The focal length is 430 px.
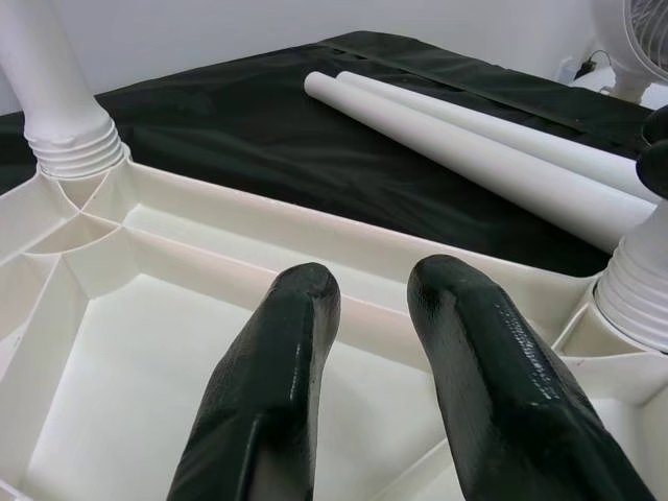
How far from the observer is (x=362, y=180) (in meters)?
0.342

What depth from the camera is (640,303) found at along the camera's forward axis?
0.543ft

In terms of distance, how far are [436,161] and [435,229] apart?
3.62 inches

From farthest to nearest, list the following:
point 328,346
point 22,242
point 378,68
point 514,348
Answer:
point 378,68
point 22,242
point 328,346
point 514,348

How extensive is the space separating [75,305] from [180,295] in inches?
2.05

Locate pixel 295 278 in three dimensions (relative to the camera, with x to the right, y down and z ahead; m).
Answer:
(-0.009, 0.006, 0.086)

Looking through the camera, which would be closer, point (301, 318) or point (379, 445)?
point (301, 318)

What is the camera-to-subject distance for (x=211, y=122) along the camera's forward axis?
16.72 inches

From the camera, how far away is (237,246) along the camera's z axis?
0.257m

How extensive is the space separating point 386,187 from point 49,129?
226mm

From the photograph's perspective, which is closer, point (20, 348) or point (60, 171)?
point (20, 348)

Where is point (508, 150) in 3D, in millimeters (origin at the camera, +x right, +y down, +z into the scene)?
(127, -72, 312)

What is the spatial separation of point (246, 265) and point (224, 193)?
0.202 feet

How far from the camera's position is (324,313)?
83 millimetres

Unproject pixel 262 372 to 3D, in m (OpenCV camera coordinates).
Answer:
(-0.011, 0.018, 0.061)

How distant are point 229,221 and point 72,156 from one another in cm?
9.6

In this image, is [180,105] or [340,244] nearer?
[340,244]

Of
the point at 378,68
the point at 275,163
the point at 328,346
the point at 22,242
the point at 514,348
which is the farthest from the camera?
the point at 378,68

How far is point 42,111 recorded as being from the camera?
9.20 inches

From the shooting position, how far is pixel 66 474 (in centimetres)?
16.3

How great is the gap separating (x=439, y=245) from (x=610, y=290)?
0.079 m

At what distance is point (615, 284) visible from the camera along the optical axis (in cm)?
17.5

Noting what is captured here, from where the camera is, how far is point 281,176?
0.344 metres
